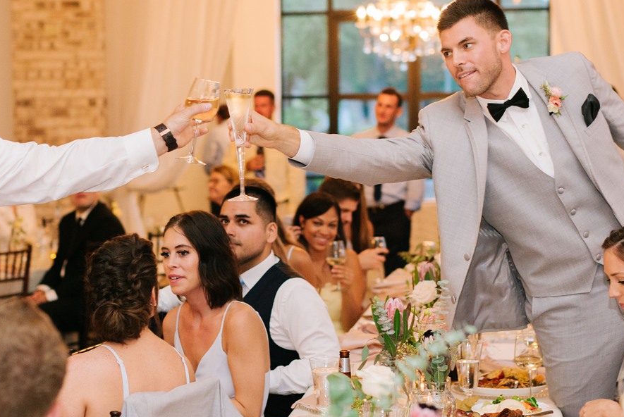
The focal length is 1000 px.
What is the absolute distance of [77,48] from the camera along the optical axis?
8.02 meters

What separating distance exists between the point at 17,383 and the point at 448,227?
1.88 m

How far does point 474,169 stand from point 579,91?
0.43 m

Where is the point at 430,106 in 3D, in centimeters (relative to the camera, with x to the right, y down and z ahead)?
(39, -34, 334)

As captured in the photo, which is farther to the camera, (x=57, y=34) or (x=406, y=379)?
(x=57, y=34)

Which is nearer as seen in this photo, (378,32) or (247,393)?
(247,393)

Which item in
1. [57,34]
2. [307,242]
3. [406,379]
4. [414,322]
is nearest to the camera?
[406,379]

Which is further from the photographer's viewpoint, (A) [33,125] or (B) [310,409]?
(A) [33,125]

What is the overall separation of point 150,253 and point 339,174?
2.19ft

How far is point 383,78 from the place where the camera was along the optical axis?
1237 centimetres

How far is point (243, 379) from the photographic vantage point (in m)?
3.01

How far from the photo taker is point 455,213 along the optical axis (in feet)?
10.5

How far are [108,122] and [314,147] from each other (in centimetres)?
559

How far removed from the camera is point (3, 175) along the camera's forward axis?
2.76 meters

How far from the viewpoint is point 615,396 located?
129 inches

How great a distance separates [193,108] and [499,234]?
1144 mm

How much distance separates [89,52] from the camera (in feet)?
26.3

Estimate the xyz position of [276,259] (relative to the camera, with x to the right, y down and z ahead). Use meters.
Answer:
(-0.14, 0.19, 3.81)

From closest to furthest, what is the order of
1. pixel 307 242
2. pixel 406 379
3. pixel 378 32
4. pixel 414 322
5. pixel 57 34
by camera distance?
pixel 406 379 < pixel 414 322 < pixel 307 242 < pixel 57 34 < pixel 378 32

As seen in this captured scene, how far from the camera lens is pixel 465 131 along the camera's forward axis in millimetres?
3214

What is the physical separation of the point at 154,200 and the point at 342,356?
7511 millimetres

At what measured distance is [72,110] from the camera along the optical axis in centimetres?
806

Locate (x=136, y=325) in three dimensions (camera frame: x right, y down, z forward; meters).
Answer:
(-0.47, 0.31, 2.68)
